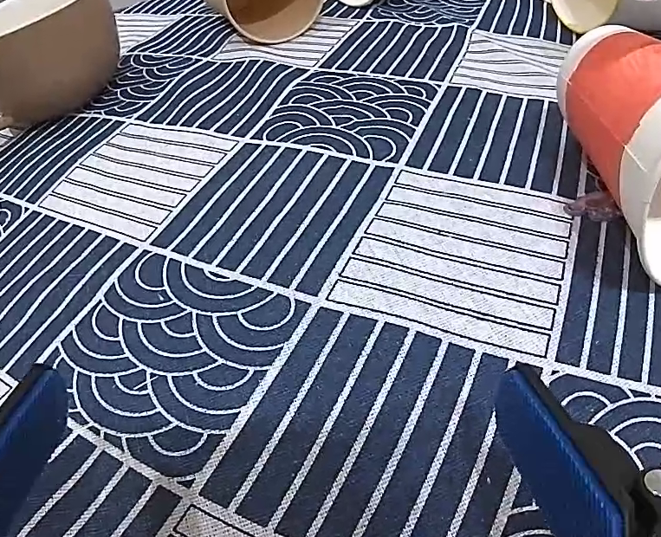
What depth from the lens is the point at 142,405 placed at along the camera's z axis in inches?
5.91

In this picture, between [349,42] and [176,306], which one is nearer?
[176,306]

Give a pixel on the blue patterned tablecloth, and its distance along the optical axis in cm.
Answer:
[244,210], 20.6 cm

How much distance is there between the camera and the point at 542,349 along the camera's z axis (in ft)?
0.494

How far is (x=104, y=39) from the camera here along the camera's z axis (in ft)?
0.881

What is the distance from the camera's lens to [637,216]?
0.140 m

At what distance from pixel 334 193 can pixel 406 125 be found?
5.5 cm

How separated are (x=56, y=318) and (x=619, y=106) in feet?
0.680

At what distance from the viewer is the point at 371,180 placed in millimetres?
211

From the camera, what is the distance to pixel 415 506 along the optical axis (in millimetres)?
124

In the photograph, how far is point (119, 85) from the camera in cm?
29.7

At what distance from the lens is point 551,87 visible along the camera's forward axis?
0.248 meters

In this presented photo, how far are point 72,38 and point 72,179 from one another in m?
0.084

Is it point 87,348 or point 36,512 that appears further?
point 87,348

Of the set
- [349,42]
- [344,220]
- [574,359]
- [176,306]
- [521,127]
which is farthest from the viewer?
[349,42]

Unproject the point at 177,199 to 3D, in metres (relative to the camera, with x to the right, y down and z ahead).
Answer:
(-0.064, -0.028, 0.215)

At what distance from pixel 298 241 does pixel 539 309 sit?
0.087 metres

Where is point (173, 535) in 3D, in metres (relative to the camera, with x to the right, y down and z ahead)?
(-0.039, 0.071, 0.123)

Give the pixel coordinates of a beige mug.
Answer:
(38,50)
